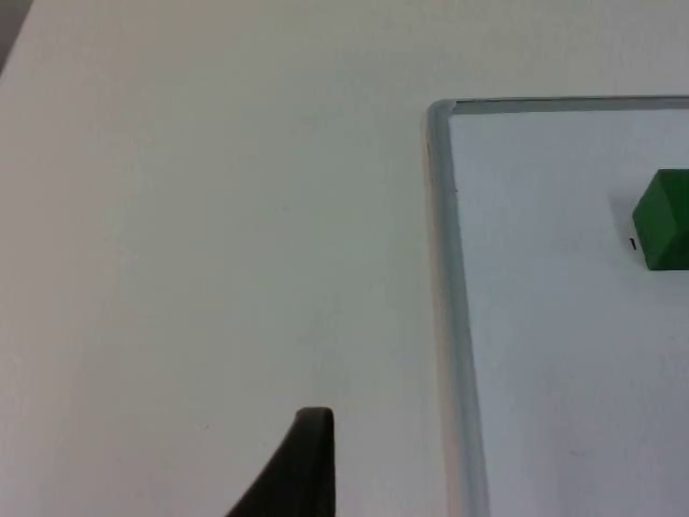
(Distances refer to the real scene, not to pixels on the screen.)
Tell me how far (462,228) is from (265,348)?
0.543ft

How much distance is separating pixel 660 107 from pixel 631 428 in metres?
0.286

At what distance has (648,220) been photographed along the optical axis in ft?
1.481

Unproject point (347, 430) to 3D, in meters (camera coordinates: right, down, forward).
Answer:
(-0.001, 0.094, 0.390)

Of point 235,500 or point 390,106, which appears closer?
point 235,500

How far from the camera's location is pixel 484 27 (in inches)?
23.93

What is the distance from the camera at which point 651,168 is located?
0.507 meters

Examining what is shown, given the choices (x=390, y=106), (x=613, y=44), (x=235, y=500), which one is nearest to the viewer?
(x=235, y=500)

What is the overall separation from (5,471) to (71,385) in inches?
2.29

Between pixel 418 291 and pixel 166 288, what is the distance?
0.170 m

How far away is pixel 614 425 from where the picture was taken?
1.288ft

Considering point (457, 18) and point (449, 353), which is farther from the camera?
point (457, 18)

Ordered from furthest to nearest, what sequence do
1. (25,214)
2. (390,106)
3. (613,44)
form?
(613,44)
(390,106)
(25,214)

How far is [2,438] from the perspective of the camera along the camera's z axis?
0.385m

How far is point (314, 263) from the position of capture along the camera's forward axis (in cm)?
45.8

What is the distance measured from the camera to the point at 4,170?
0.504 m

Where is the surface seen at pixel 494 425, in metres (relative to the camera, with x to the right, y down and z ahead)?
(0.086, 0.092, 0.391)

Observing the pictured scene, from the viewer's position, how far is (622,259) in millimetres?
460

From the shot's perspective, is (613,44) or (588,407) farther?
(613,44)

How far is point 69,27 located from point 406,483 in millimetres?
499

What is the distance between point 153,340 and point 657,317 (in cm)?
32.6

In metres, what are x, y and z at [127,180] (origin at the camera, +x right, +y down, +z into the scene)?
(-0.166, -0.068, 0.499)

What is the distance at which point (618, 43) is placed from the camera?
0.596 metres
